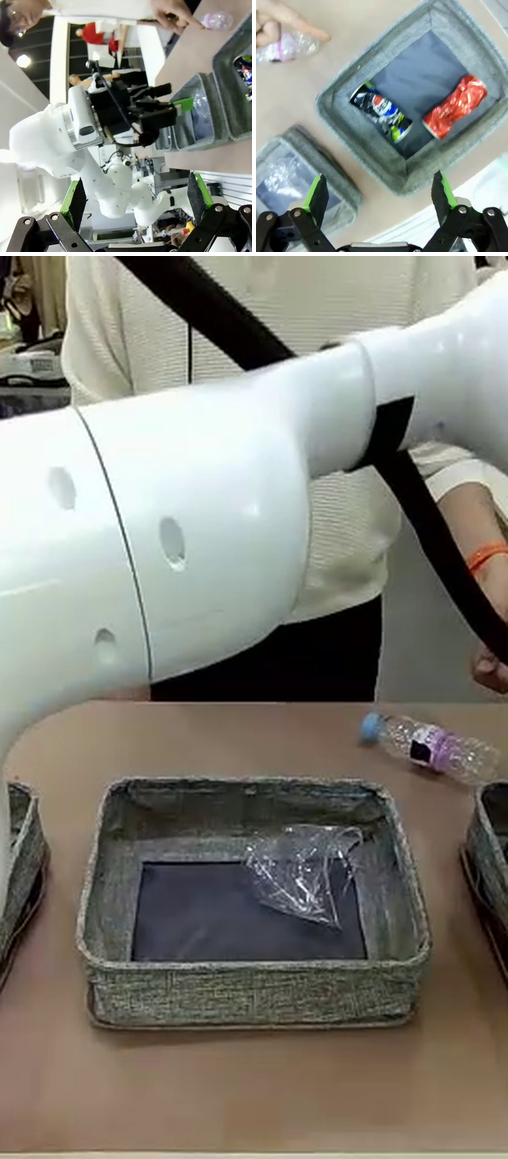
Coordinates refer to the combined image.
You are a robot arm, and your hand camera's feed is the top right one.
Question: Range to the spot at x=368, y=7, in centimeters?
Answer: 31.8

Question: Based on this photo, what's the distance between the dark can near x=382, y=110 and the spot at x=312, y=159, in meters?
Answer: 0.151

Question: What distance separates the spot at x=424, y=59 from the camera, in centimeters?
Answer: 32.7

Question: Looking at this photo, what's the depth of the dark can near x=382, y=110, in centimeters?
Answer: 30.9

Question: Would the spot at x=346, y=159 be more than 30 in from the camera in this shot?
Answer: No

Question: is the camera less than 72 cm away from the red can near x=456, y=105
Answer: Yes

